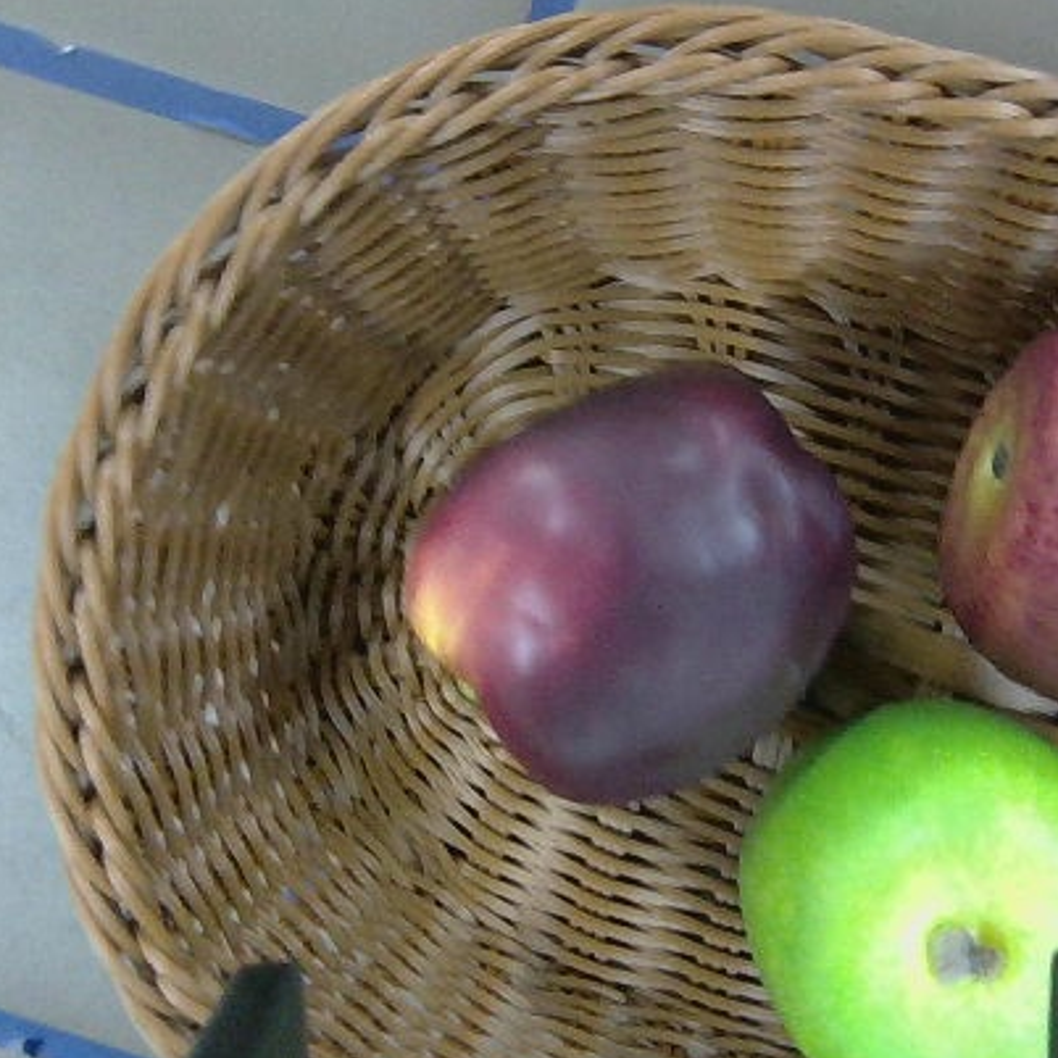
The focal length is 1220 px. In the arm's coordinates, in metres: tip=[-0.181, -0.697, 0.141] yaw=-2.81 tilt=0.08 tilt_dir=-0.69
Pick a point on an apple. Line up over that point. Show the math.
Apple: pixel (932, 851)
Going straight down, the gripper lands at: (655, 764)
Offset right in the picture: about 0.050 m
Offset up in the picture: about -0.002 m
Picture right, in the arm's axes = (cos(yaw), sin(yaw)) = (cos(-2.81), sin(-2.81)) = (-0.946, -0.326)
Picture up, in the arm's axes = (-sin(yaw), cos(yaw)) = (0.326, -0.946)
Move = offset right * picture right + offset up * picture up = 0.050 * (-0.946, -0.326) + (-0.002) * (0.326, -0.946) = (-0.048, -0.014) m
Goal = tip + move = (-0.181, -0.697) + (-0.048, -0.014) = (-0.229, -0.711) m
Distance to move = sqrt((-0.048)^2 + (-0.014)^2) = 0.050 m
Lined up before the move (within 0.02 m)? 0.050 >= 0.02, so no
